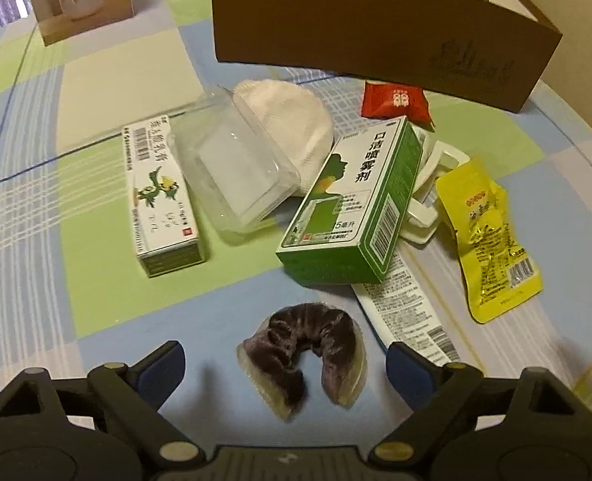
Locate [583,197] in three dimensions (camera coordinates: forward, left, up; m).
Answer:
(0.288, -0.292, 0.047)

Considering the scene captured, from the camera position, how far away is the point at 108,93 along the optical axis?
12.12 inches

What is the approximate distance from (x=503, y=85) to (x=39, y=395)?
1.405 feet

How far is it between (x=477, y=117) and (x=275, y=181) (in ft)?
0.792

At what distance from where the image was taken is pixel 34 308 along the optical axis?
194 millimetres

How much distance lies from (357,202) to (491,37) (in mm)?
246

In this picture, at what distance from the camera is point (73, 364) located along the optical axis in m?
0.179

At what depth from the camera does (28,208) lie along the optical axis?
23.4cm

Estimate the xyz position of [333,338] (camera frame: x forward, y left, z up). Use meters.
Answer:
(0.168, -0.018, -0.046)

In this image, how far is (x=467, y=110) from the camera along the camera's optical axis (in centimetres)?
33.5

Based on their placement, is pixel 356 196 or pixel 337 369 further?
pixel 356 196

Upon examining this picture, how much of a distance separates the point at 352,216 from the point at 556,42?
30.6 cm

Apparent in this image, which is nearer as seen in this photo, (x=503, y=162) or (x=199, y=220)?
(x=199, y=220)

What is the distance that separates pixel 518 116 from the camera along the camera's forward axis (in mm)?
345

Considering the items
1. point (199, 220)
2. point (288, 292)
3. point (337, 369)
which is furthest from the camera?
point (199, 220)

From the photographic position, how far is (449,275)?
23.0cm

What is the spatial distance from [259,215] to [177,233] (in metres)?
0.055

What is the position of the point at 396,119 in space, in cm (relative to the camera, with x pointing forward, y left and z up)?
(22.9, -6.6, 8.1)

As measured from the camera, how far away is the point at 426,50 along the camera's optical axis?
0.303m

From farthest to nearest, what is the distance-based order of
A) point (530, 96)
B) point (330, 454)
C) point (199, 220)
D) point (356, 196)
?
point (530, 96), point (199, 220), point (356, 196), point (330, 454)

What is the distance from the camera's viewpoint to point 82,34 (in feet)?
1.236

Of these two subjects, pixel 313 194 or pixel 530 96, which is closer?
pixel 313 194

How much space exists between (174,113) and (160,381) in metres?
0.247
